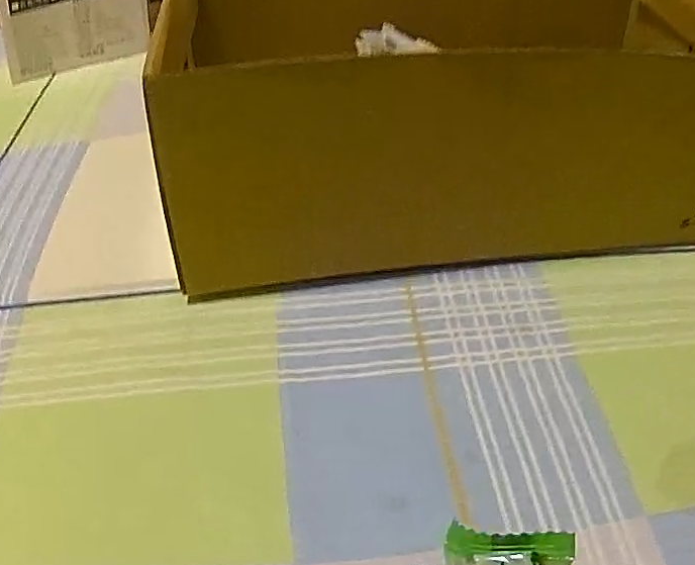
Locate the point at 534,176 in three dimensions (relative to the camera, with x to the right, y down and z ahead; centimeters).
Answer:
(9.3, -5.6, 37.5)

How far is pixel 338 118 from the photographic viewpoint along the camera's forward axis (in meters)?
0.34

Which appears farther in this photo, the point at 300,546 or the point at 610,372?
the point at 610,372

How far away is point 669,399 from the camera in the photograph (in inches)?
13.20

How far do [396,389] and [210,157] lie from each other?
0.14 meters

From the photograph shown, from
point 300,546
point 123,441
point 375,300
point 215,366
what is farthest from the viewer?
point 375,300

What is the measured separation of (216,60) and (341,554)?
0.37m

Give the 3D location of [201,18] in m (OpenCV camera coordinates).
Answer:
(-0.107, -0.185, 0.502)

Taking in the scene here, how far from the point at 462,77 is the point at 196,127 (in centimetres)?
12.0

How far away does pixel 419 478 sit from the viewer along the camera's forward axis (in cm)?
30.7

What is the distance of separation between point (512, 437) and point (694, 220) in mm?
190

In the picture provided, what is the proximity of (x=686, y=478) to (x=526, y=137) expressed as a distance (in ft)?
0.58

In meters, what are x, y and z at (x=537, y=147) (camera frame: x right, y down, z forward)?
(0.092, -0.069, 0.363)

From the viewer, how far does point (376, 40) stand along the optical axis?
0.39m

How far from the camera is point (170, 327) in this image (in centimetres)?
38.4

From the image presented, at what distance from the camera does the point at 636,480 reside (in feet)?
0.98

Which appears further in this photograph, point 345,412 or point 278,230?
point 278,230

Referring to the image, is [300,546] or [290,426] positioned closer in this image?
[300,546]

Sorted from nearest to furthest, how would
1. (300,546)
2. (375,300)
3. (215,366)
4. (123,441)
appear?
(300,546)
(123,441)
(215,366)
(375,300)

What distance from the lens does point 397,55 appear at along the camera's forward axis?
1.054 feet

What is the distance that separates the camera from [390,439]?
1.061 feet

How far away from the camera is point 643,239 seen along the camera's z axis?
0.41 meters

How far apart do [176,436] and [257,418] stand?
0.124 feet
